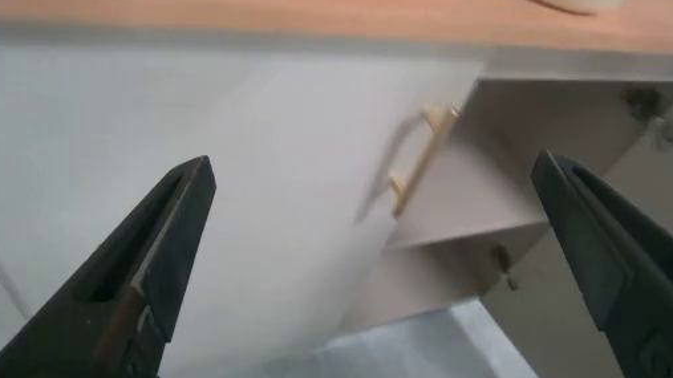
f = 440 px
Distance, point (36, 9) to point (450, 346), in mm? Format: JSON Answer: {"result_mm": 1019}
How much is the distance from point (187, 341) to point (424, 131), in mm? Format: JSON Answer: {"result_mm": 443}
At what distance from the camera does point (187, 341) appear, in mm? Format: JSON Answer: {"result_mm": 611}
